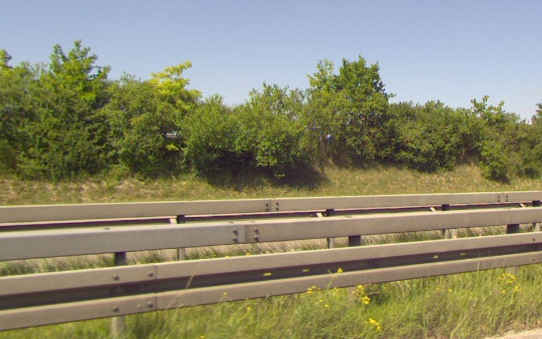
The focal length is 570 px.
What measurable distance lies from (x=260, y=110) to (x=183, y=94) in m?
5.51

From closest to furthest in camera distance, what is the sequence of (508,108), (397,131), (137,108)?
1. (137,108)
2. (397,131)
3. (508,108)

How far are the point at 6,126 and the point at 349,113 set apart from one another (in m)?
19.7

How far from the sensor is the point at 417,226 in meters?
5.23

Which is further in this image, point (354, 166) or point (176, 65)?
point (354, 166)

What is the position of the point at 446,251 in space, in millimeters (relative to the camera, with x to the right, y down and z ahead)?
(1615, 726, 5149)

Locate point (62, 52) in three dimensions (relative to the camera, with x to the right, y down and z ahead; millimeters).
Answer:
(-11166, -6112, 32431)

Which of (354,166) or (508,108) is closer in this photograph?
(354,166)

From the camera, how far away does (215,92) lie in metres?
32.0

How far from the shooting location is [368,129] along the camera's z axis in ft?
128

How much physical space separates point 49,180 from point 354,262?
87.2 ft

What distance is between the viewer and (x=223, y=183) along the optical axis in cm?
3210

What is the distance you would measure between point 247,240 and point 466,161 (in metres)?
40.4

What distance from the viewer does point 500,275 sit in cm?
505

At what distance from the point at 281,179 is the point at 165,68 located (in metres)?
9.71

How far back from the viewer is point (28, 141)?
2924 centimetres

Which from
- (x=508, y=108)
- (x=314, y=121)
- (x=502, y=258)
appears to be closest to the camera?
(x=502, y=258)

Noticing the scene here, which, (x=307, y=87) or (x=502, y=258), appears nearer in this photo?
(x=502, y=258)

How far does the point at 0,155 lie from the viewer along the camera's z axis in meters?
29.0

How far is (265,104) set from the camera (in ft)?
114

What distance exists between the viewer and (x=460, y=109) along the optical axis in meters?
42.9

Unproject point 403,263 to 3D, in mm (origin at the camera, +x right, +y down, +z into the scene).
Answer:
(1152, 783, 4886)

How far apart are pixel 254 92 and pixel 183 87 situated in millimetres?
4445
